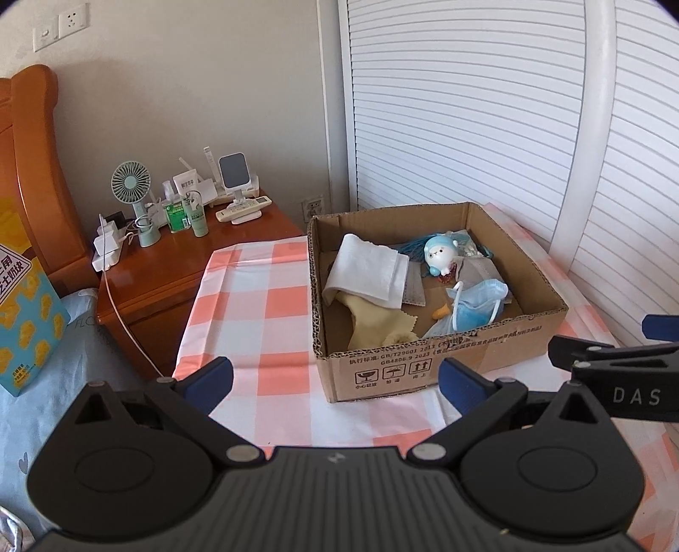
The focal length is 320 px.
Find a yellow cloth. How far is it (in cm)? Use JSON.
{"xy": [373, 322], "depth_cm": 31.5}
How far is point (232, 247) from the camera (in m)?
0.527
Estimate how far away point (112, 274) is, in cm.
59.7
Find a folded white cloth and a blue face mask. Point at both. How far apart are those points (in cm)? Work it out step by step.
Folded white cloth: at (368, 267), depth ≈ 37.0 cm
Blue face mask: at (478, 301), depth ≈ 27.6 cm
Gap across the image ≈ 10.2 cm
Depth gap = 37.0 - 27.6 = 9.4 cm
Straight-line distance = sqrt(gap across the image^2 + depth gap^2) = sqrt(10.2^2 + 9.4^2) = 13.9 cm
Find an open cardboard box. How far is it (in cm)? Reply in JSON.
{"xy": [428, 364], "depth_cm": 26.7}
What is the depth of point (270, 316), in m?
0.392
